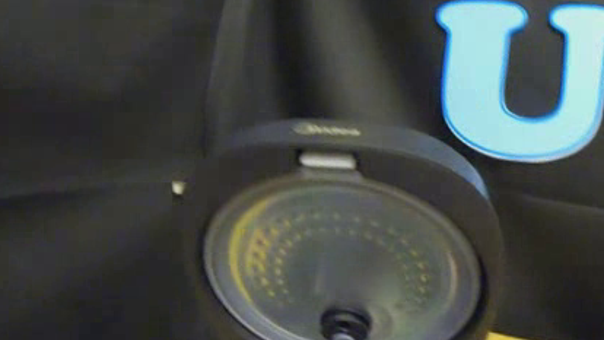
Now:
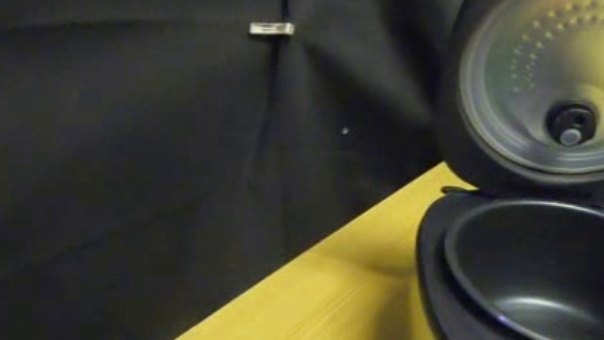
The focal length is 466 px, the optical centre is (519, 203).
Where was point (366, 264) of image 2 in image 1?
out of view
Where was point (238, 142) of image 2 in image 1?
[184, 289]
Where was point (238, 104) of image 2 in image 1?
[178, 255]
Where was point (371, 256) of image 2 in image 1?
out of view
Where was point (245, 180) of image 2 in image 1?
[199, 322]
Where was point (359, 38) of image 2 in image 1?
hidden
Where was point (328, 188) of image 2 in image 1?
hidden
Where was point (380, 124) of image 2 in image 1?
hidden
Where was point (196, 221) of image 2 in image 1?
out of view
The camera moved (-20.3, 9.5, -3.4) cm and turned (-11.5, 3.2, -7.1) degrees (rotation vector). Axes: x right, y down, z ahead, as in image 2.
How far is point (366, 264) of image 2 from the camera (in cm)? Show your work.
In image 1: out of view, so can't triangulate
Depth by eye ~ 50.3 cm
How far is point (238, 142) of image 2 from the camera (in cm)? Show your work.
In image 1: (184, 289)
Lens distortion: too large to triangulate
Depth by eye ~ 78.3 cm
